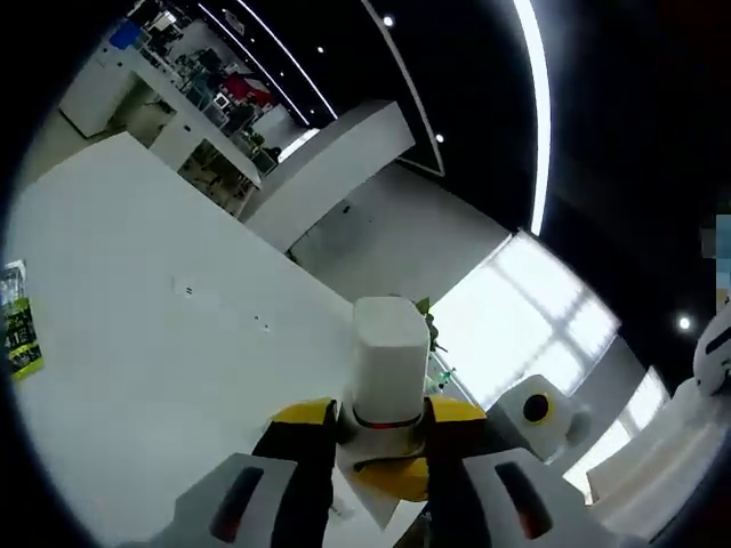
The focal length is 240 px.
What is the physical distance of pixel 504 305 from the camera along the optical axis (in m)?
2.294

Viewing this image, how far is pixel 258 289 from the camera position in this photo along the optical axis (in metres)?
0.671

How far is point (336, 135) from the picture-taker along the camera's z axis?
230.2cm

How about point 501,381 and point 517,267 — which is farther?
point 517,267

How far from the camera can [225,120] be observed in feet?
7.221

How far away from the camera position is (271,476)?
0.046 m

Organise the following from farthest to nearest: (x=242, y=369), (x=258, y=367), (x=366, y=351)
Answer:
(x=258, y=367) → (x=242, y=369) → (x=366, y=351)

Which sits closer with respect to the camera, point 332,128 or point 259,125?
point 332,128

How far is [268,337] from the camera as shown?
0.547 m

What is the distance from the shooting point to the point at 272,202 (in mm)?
2378

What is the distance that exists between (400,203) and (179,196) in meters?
3.069

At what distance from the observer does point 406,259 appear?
2922 millimetres

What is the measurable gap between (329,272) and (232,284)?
2.789 metres

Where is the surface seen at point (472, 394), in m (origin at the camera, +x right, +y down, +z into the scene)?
(0.948, 1.040, 2.091)

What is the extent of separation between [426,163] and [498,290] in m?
2.140

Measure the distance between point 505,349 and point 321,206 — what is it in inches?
102.51

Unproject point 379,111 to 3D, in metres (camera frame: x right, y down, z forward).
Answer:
(0.040, -2.022, 2.202)
